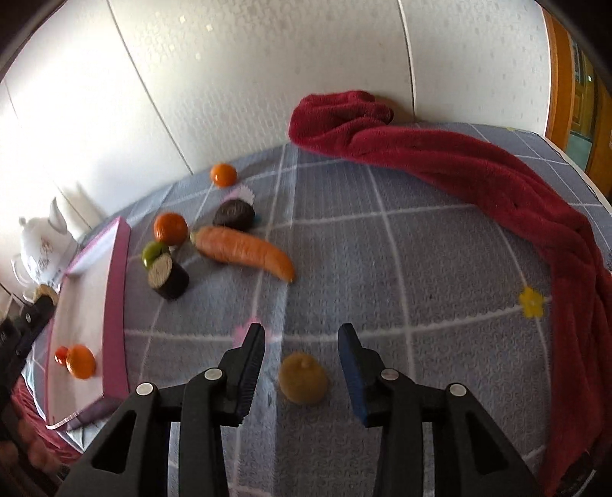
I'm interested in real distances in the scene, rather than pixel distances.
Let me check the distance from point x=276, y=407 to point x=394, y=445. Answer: about 92 mm
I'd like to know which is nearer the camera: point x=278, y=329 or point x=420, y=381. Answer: point x=420, y=381
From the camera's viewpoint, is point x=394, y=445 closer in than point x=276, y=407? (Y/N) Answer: Y
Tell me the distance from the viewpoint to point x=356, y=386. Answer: about 78 mm
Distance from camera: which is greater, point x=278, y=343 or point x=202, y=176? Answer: point x=202, y=176
